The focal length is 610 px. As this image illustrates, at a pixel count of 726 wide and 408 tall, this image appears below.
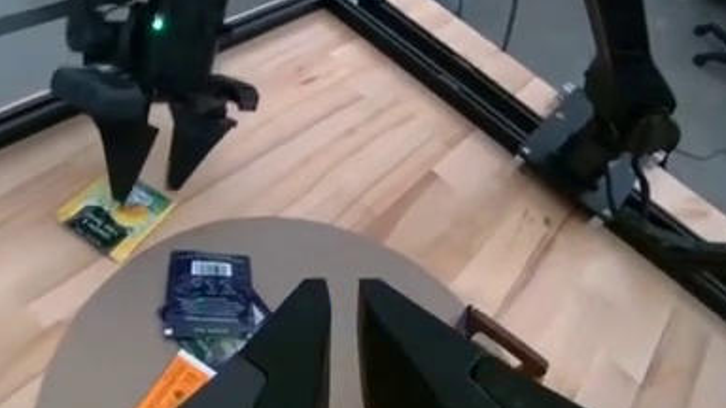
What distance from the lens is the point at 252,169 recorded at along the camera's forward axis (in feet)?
1.848

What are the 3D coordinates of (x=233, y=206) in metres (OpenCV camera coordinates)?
(-0.114, 0.003, 0.528)

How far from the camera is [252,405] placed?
0.062m

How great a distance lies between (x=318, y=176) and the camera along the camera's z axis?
59.2 cm

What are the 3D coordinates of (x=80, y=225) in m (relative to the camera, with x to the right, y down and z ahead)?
(-0.219, 0.017, 0.451)

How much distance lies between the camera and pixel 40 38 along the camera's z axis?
5.543 ft

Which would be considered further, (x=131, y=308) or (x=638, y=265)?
(x=638, y=265)

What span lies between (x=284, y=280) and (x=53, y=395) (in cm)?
19.5

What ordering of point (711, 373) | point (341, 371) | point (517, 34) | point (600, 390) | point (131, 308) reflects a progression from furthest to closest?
point (517, 34) → point (711, 373) → point (600, 390) → point (341, 371) → point (131, 308)

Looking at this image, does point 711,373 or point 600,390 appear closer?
point 600,390

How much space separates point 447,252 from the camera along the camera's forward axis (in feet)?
1.955

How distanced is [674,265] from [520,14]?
2428 millimetres

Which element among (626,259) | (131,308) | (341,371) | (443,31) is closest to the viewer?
(131,308)

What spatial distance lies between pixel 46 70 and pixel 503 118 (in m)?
1.391

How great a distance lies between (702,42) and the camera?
352.8 cm

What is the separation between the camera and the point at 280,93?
2.124ft

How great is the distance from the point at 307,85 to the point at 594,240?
35.5cm

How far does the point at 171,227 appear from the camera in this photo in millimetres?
488

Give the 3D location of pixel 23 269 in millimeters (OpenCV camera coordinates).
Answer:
(-245, 47, 415)

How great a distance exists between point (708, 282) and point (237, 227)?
1.676 ft

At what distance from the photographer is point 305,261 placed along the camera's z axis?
52.0 cm

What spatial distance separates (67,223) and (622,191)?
58.5cm
